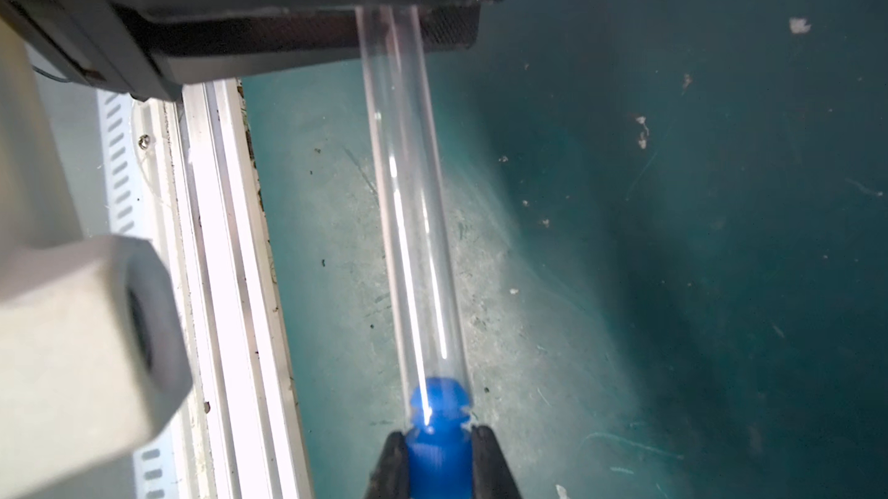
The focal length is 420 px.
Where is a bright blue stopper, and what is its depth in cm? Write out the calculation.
Pixel: (438, 465)
Opposite edges: (406, 443), (470, 440)
Span in pixels = sqrt((470 - 406)^2 + (443 - 440)^2) = 64 px
Physical span: about 1.4 cm
Distance = focal length * physical span / span in pixels = 420 * 1.4 / 64 = 9.2 cm
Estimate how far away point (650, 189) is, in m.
0.165
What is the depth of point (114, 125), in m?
0.322
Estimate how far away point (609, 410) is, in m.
0.163
